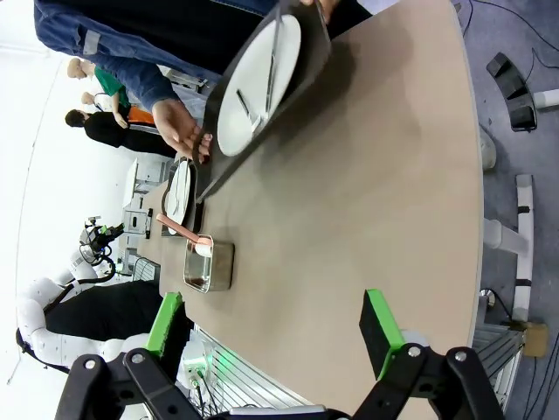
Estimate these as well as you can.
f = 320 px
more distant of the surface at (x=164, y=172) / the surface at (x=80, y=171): the surface at (x=164, y=172)
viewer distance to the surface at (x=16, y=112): 3.47 m
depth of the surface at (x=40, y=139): 3.76 m
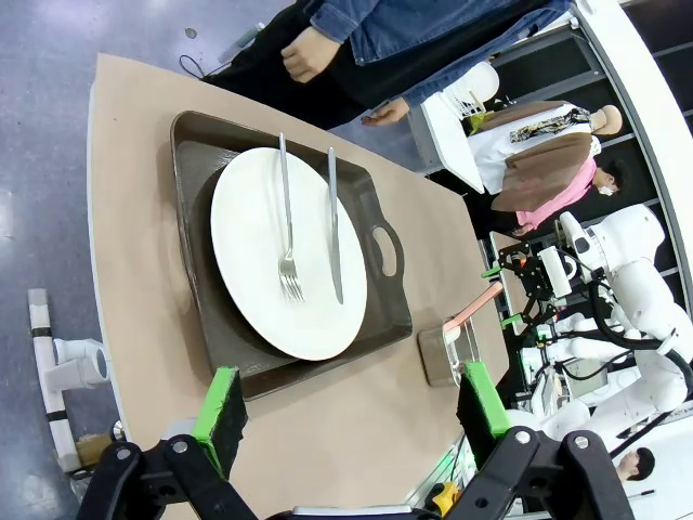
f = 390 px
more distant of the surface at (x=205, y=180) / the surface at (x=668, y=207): the surface at (x=668, y=207)
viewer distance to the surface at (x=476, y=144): 2.07 m
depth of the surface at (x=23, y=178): 0.88 m
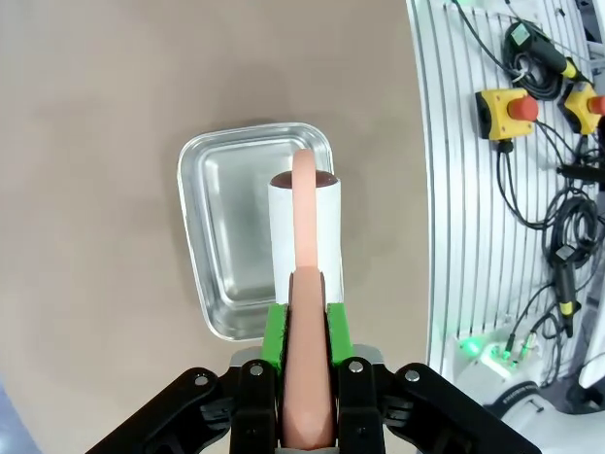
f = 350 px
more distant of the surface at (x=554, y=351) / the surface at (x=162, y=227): the surface at (x=554, y=351)
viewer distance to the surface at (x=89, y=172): 0.31 m
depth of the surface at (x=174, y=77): 0.30 m
